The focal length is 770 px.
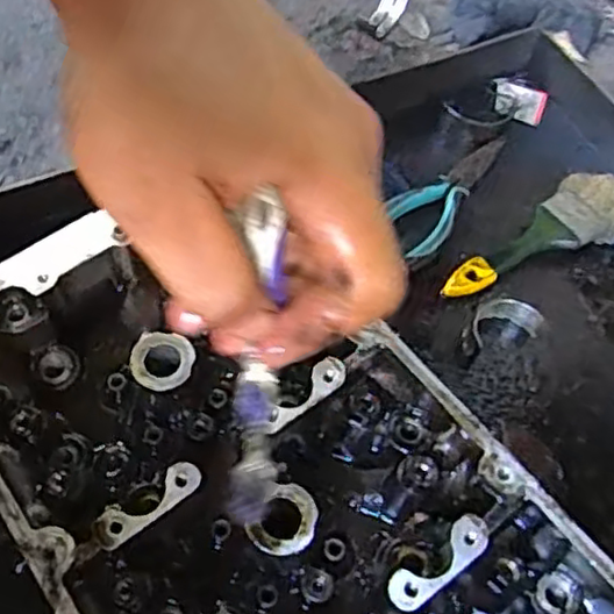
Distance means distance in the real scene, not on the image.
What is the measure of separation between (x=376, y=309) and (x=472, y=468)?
0.223 meters

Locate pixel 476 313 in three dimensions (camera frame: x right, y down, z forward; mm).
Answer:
(129, 4, 607)

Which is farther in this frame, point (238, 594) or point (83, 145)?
point (238, 594)

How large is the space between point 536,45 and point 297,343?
594 mm

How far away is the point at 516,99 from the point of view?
742mm

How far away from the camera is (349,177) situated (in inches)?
8.12

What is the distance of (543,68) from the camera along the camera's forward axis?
737 millimetres

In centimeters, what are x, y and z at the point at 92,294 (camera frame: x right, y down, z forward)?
(-13.6, -0.8, 47.6)

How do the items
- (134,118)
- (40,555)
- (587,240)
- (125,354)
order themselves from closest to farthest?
(134,118), (40,555), (125,354), (587,240)

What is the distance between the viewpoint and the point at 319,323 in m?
0.223

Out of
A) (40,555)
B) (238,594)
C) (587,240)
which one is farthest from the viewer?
(587,240)

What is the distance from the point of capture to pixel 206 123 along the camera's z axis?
0.193 metres

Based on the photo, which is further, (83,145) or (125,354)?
(125,354)

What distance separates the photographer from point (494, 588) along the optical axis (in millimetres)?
384

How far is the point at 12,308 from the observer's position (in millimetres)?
436

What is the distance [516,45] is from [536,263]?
0.214 m

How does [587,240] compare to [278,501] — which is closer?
[278,501]

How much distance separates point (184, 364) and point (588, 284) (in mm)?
374

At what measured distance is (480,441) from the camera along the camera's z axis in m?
0.404

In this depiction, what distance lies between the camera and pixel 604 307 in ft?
2.082

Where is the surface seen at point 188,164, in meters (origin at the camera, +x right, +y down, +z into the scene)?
(-0.031, -0.037, 0.196)

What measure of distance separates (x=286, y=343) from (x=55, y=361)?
0.882ft

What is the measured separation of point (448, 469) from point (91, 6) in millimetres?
305
